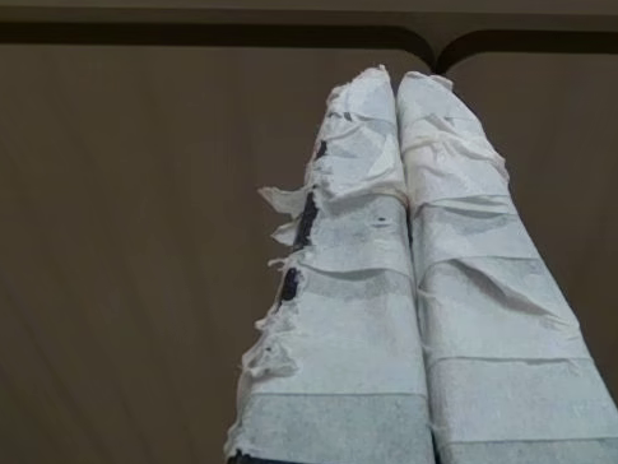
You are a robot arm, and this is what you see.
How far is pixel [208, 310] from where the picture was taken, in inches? It's roughly 22.3 in from the lens.
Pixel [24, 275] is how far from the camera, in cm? Pixel [24, 275] sits about 54.1 cm away.
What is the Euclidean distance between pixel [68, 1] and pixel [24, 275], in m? My estimate is 0.236 m.
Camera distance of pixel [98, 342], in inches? It's about 24.2 in away.
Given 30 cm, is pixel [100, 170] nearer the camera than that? No.
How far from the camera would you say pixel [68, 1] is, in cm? 35.9 cm or so.
